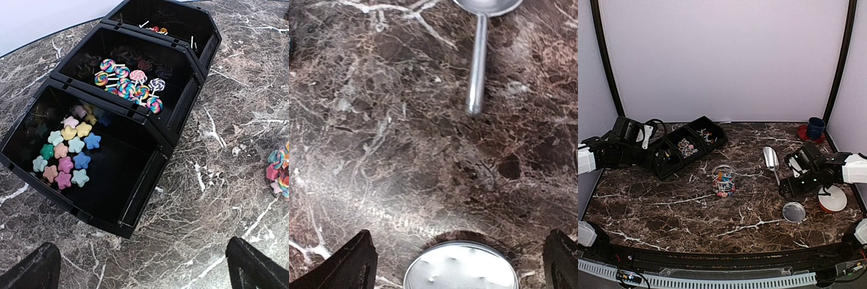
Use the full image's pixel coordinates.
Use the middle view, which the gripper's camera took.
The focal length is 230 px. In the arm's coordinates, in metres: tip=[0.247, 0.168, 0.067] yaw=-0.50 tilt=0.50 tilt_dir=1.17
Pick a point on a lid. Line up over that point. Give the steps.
Lid: at (460, 276)
Where the gripper would land: (464, 207)
Offset right in the picture: about -0.004 m
Offset up in the picture: about -0.058 m
Picture right, in the arm's axes = (cos(yaw), sin(yaw)) = (cos(-0.50), sin(-0.50)) = (0.878, -0.479)
Picture up, in the arm's axes = (-sin(yaw), cos(yaw)) = (0.479, 0.878)
Move = offset right * picture right + offset up * picture up = -0.004 * (0.878, -0.479) + (-0.058) * (0.479, 0.878) = (-0.031, -0.049) m
Target = tip + move = (0.247, 0.168) + (-0.031, -0.049) = (0.216, 0.119) m
Distance to move = sqrt((-0.031)^2 + (-0.049)^2) = 0.058 m
Lined up to begin with (within 0.02 m)? 0.058 >= 0.02, so no
